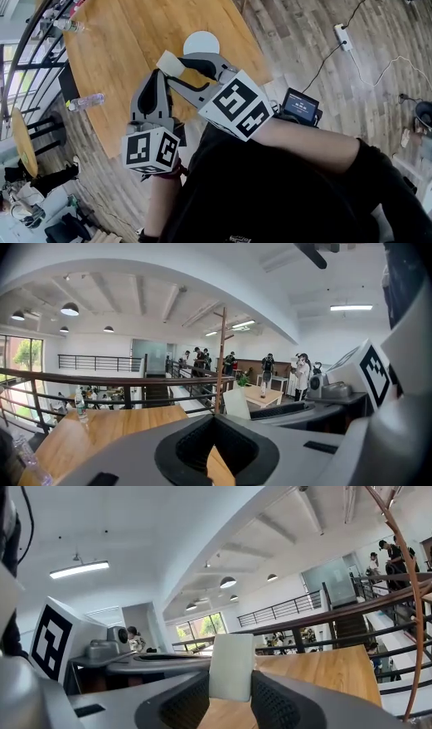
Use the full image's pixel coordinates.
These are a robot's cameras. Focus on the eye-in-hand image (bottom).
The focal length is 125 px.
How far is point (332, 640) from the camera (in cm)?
78.7
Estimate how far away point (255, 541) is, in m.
4.127
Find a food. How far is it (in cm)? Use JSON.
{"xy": [233, 666], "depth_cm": 10.0}
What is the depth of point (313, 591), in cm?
503.6
